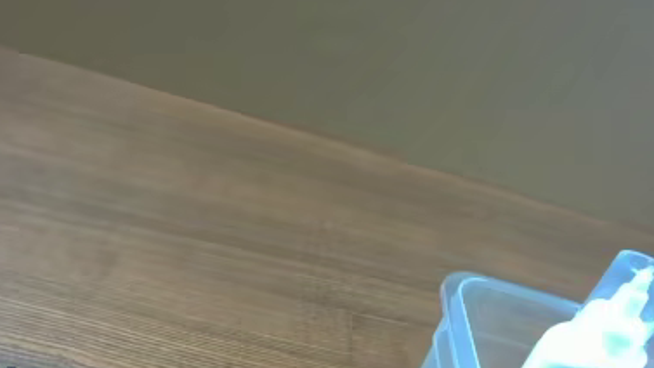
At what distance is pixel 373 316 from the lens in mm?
397

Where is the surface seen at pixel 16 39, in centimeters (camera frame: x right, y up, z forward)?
(-32.3, 15.1, 57.2)

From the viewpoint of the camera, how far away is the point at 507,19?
560 millimetres

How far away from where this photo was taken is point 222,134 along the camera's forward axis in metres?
0.57

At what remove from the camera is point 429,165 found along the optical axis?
2.127 ft

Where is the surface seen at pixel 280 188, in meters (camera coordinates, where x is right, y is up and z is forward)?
(-0.043, -0.004, 0.510)

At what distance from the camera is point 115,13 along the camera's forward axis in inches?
21.90

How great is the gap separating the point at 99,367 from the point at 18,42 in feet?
1.40

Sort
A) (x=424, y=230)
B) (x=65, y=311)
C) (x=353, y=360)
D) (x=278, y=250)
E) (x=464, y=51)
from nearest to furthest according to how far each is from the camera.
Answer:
(x=65, y=311) → (x=353, y=360) → (x=278, y=250) → (x=424, y=230) → (x=464, y=51)

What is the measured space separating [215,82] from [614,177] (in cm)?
46.1

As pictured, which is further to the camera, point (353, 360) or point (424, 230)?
point (424, 230)

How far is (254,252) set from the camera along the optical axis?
0.42m

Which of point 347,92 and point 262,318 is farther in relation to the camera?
point 347,92

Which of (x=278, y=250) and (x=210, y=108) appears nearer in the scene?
(x=278, y=250)

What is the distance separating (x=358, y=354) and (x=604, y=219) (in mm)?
453

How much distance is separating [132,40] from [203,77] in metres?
0.08

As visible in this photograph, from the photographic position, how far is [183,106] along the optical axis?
59.4cm

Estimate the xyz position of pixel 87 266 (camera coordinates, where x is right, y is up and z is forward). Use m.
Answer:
(-0.153, -0.053, 0.350)

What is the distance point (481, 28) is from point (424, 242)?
0.22 metres

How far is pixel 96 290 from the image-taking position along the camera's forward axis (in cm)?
33.5

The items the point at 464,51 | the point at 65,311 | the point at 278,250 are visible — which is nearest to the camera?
the point at 65,311

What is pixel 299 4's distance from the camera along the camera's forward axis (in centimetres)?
55.0

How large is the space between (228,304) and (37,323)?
113 millimetres
